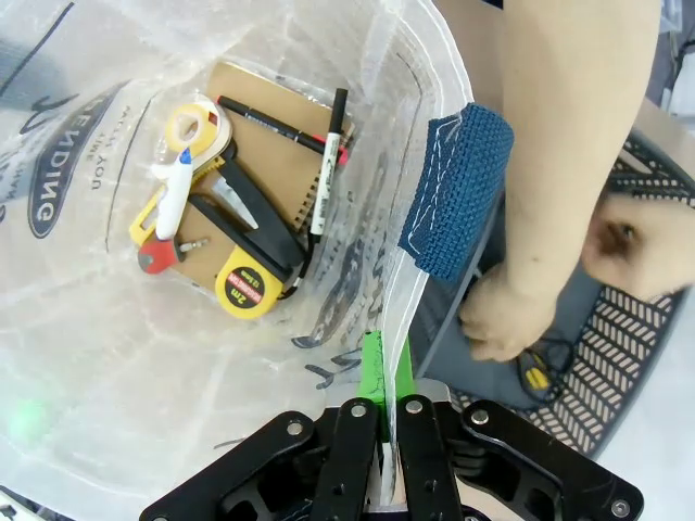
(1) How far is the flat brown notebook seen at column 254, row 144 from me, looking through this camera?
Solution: Approximately 10.9 in.
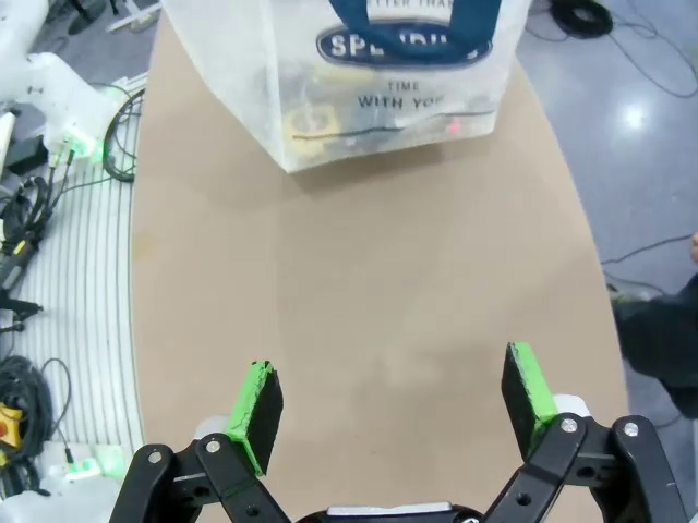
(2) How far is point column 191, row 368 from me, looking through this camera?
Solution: Approximately 14.0 in.
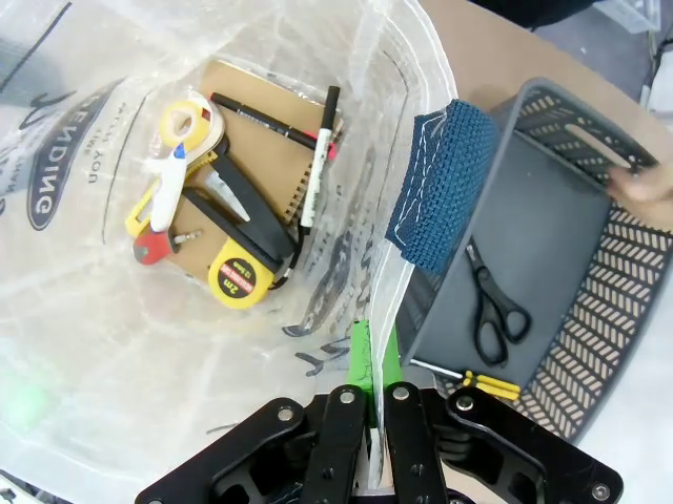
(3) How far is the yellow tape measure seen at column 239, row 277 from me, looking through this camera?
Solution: Approximately 11.4 in.
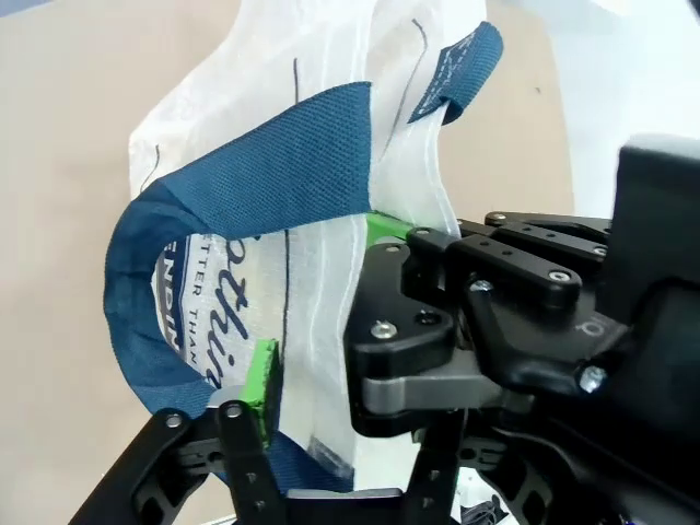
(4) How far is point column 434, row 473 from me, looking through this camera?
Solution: Approximately 3.1 in.
